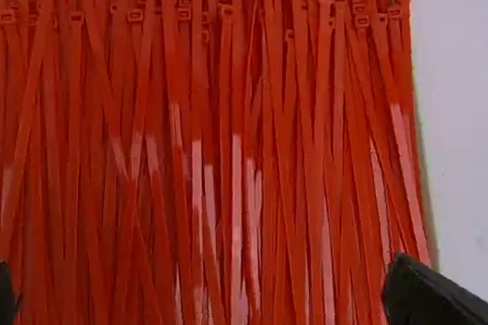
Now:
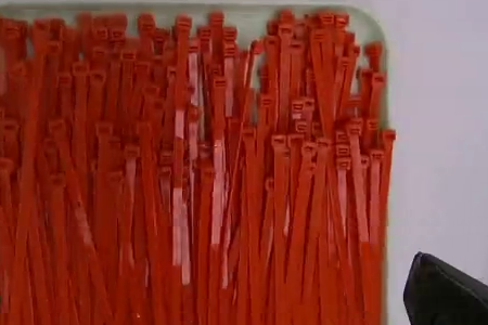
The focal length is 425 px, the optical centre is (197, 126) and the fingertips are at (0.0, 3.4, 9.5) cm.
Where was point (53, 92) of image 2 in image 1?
out of view
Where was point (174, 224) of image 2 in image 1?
[193, 60]
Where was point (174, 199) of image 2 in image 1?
[192, 39]
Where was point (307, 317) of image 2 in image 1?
[340, 180]
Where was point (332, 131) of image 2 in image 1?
out of view
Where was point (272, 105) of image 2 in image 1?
out of view
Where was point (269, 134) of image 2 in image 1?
out of view
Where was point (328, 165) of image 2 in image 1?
[346, 21]
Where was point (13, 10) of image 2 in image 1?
out of view
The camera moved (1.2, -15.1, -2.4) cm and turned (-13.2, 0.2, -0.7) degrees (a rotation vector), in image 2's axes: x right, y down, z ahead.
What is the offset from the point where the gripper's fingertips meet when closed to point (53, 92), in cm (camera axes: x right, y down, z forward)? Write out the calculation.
Same point in image 1: out of view, so can't triangulate
Depth by eye: about 24.5 cm
Right of the camera = (x - centre x) * depth / focal length = (53 - 197) * 24.5 / 425 = -8.3 cm
Down from the camera = (y - centre y) * depth / focal length = (92 - 126) * 24.5 / 425 = -2.0 cm
Offset = (right, down, depth) - fingertips = (-8.3, -2.0, 24.5) - (0.0, 3.4, 9.5) = (-8.3, -5.4, 15.0) cm
Between the fingers? no
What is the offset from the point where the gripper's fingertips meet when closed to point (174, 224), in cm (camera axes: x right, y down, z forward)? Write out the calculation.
Same point in image 1: (193, 60)
Lens distortion: small
Without the rotation = (193, 60) rotated by (13.2, -0.2, 0.7) degrees = (193, -46)
Shift in y = -46 - 224 = -270 px
Pixels from centre = -46 - 126 = -172 px
Depth = (focal length * move down - pixels from centre * move ahead) / shift = (425 * (-15.1) - (-172) * (-2.4)) / (-270) = (-6417.5 - 412.8) / (-270) = -6830.3 / (-270) = 25.3 cm
Right of the camera = (x - centre x) * depth / focal length = (174 - 197) * 25.3 / 425 = -1.4 cm
Down from the camera = (y - centre y) * depth / focal length = (224 - 126) * 25.3 / 425 = 5.8 cm
Offset = (right, down, depth) - fingertips = (-1.4, 5.8, 25.3) - (0.0, 3.4, 9.5) = (-1.4, 2.4, 15.8) cm
Between the fingers? no
